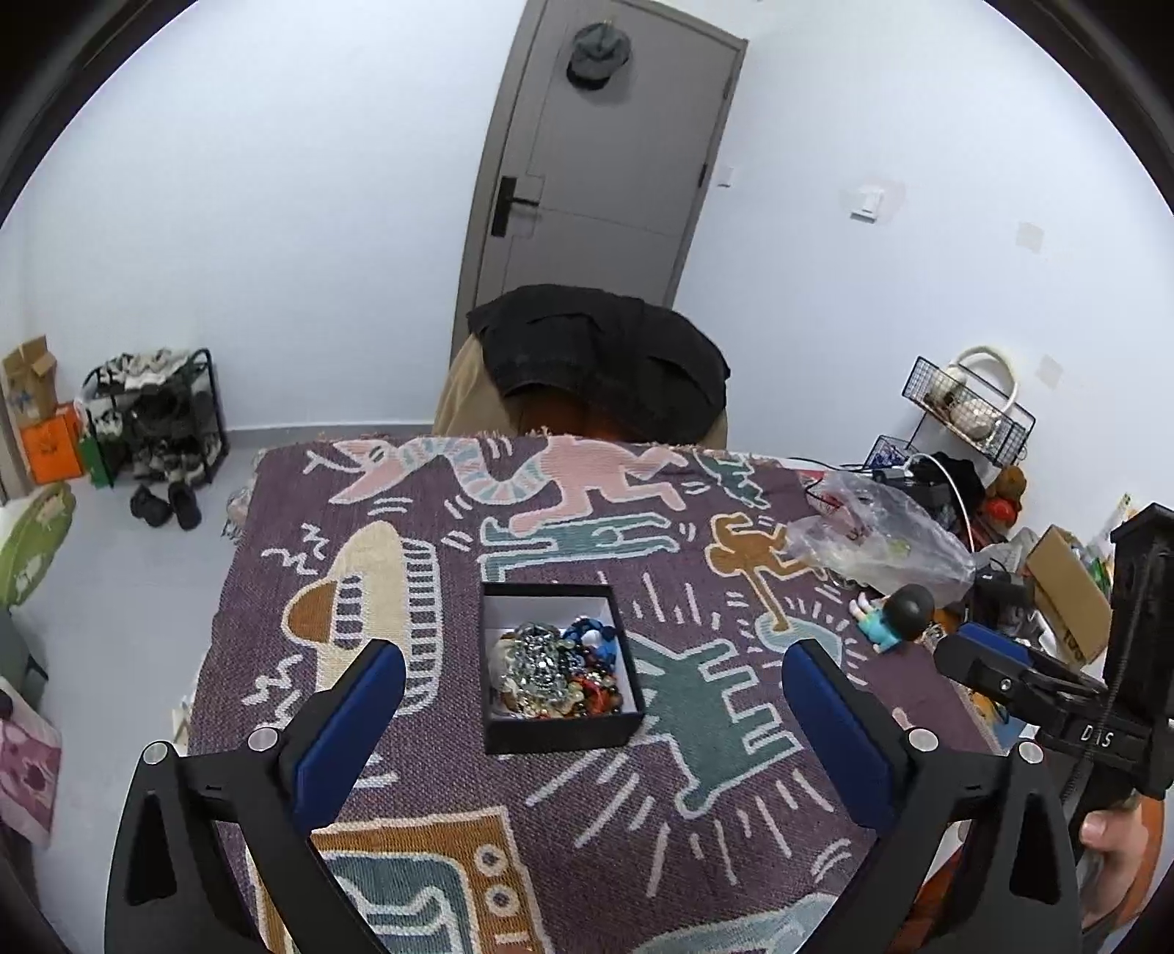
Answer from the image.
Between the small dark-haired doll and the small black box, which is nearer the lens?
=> small black box
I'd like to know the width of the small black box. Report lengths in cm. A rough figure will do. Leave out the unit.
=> 11
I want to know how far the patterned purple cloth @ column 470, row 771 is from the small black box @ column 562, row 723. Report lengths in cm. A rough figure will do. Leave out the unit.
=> 8
